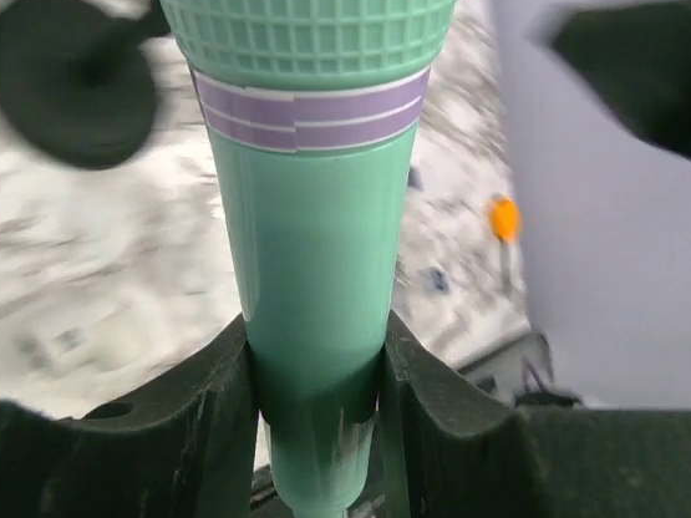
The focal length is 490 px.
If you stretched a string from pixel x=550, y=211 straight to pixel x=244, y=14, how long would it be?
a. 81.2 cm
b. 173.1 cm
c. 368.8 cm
a
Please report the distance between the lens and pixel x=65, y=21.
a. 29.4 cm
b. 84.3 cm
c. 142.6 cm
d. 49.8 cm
a
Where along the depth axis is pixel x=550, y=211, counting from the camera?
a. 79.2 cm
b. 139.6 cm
a
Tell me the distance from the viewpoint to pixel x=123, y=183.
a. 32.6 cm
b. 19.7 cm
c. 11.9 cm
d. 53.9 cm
a
